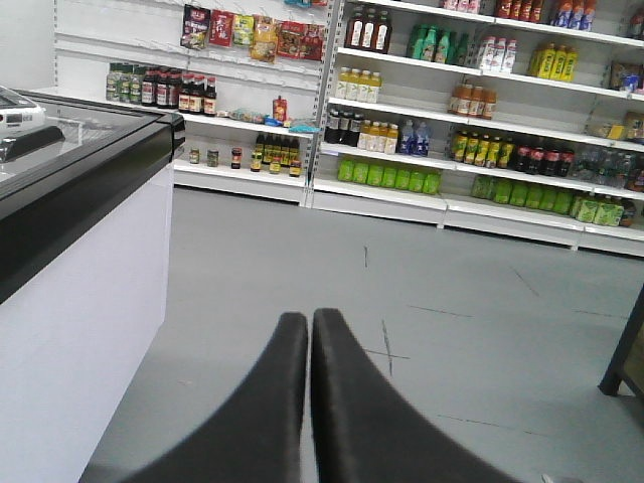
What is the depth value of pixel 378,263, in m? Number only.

2.638

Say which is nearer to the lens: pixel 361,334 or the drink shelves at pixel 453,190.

pixel 361,334

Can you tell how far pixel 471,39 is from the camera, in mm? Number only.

3246

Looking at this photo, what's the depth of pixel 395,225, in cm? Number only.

324.1

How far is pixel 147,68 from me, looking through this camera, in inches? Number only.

132.8

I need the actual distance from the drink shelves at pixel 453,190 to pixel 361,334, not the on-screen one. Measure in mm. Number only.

2051

